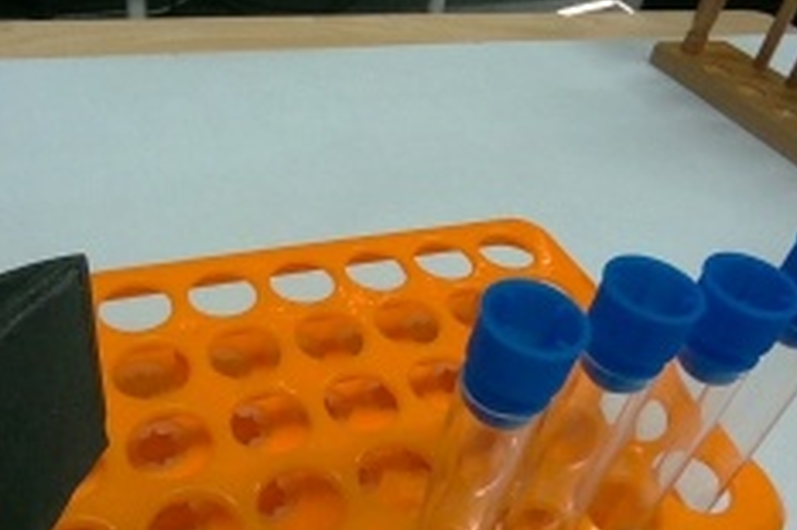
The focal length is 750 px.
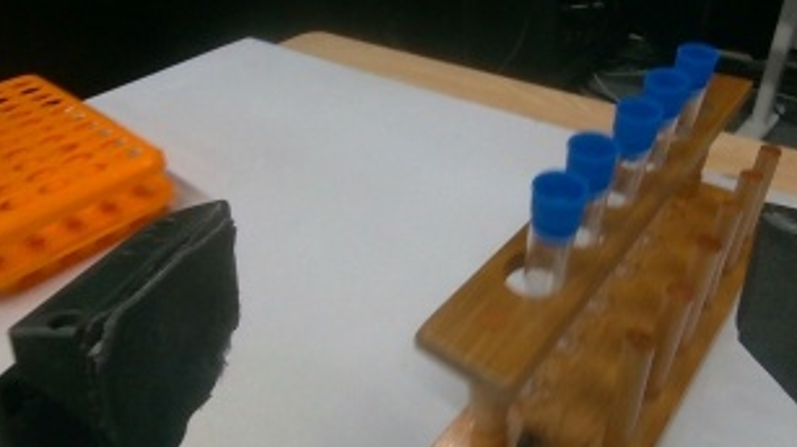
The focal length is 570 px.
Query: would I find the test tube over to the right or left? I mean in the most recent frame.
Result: right
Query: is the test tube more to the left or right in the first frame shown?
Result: right
